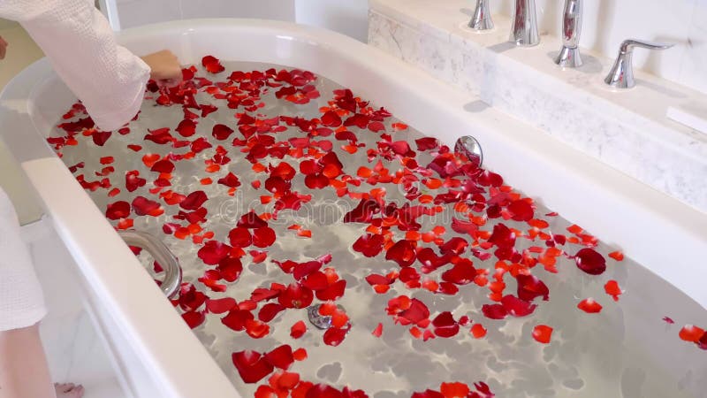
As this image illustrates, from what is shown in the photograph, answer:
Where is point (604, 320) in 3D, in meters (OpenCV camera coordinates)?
(0.49, 0.24, 1.37)

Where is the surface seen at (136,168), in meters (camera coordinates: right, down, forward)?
(-0.57, -0.08, 1.86)

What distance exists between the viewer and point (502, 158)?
1663 mm

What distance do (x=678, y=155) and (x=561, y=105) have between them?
294 mm

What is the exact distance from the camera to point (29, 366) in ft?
3.59

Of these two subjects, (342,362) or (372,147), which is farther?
(372,147)

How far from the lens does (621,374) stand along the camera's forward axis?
127cm

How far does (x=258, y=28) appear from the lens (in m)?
2.27

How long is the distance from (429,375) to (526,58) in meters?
0.80

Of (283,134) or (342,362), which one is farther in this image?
(283,134)

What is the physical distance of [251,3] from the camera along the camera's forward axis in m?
2.86

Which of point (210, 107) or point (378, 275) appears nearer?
point (378, 275)

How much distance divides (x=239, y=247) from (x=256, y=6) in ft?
5.14

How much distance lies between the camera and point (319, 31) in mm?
2209

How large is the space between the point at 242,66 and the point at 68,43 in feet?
3.39

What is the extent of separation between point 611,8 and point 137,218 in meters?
1.21

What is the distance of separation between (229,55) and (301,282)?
3.56 ft

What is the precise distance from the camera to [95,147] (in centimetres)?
192

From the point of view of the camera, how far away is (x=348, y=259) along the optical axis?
1.56 metres

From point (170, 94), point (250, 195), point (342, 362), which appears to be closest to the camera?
point (342, 362)

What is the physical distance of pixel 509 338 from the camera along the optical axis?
1356mm

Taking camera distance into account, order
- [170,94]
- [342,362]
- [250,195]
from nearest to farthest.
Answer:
[342,362] < [250,195] < [170,94]

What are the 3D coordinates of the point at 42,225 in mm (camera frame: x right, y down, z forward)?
(-759, 64, 1721)
